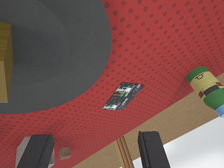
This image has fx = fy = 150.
### how far is the bottle seen at (208, 88) away from the gripper tips
Close to 24.0 centimetres.

### How far does the arm still need to advance before the fingertips are even with the cube seen at (64, 153)?
Something like 15.5 centimetres.

### How far laterally do the gripper fingers have to travel to be aligned with the cube seen at (64, 153)?
Roughly 10.5 centimetres to the left for the cube seen at (64, 153).

